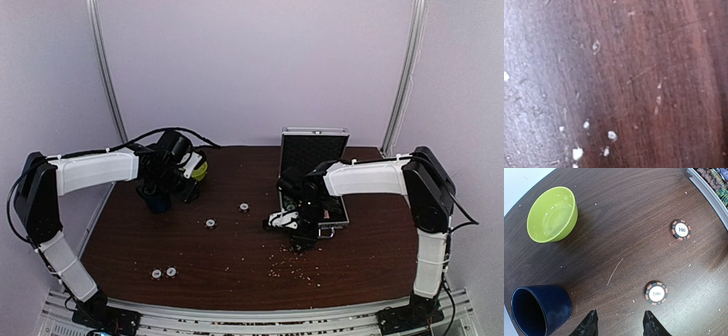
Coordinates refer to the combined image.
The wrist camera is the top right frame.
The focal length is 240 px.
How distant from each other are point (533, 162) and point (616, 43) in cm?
5.7

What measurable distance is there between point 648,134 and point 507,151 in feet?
0.188

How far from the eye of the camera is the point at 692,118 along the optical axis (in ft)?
0.278

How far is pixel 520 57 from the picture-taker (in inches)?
3.18

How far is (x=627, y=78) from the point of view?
0.082m

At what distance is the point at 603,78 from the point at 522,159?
0.047 meters

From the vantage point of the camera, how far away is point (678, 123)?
0.085m

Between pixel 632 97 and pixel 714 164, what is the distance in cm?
4.5

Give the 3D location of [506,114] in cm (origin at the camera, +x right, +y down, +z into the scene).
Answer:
(-4.2, 1.1, 8.5)

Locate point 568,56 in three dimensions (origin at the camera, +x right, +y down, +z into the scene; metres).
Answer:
(-0.016, -0.010, 0.081)

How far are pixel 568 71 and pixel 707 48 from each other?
49mm

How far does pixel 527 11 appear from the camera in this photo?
7.7cm

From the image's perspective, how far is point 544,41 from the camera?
0.080 m

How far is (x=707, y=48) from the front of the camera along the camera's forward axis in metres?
0.079

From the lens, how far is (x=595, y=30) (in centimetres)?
7.9

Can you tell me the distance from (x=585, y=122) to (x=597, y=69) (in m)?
0.020

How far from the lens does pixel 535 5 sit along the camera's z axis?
77mm

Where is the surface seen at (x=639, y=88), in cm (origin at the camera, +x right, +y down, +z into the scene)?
(0.8, 0.1, 8.3)
